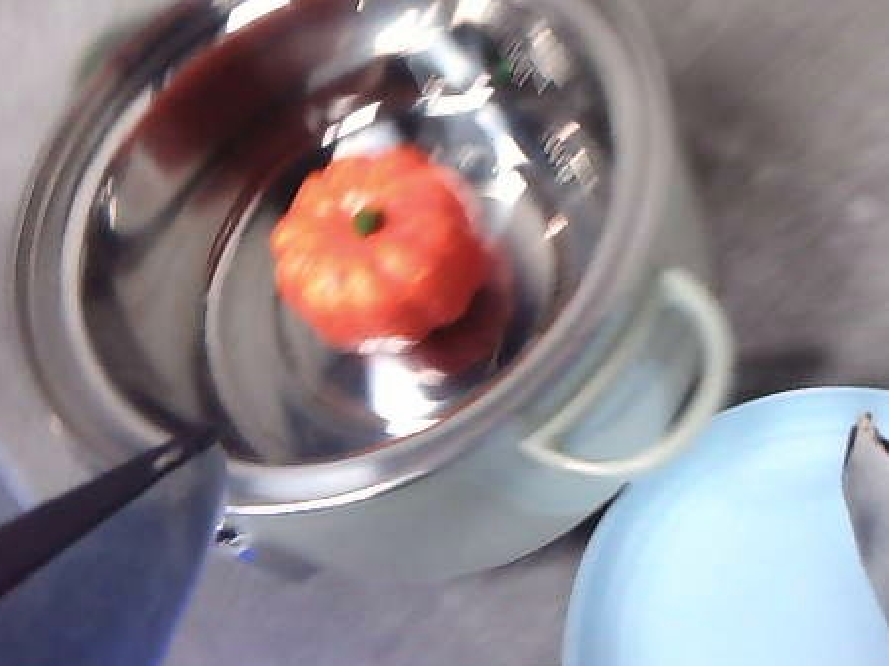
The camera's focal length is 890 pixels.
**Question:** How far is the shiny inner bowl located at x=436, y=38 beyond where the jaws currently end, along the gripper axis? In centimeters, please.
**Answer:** Around 27.4 cm.

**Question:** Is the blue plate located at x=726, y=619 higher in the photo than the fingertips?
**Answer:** No.

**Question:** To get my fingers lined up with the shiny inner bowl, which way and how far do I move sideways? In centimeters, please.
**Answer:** Left: 4.2 cm.

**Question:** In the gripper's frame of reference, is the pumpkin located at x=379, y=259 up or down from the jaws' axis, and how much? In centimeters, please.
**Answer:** Down: 3.8 cm.

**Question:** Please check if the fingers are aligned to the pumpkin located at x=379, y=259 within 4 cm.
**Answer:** No.

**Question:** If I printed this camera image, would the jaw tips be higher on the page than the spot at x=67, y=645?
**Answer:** Yes.

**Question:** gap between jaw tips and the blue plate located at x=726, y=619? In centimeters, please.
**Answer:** Around 23.5 cm.

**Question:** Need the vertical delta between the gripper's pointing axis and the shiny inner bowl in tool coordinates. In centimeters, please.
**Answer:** Up: 3.1 cm.

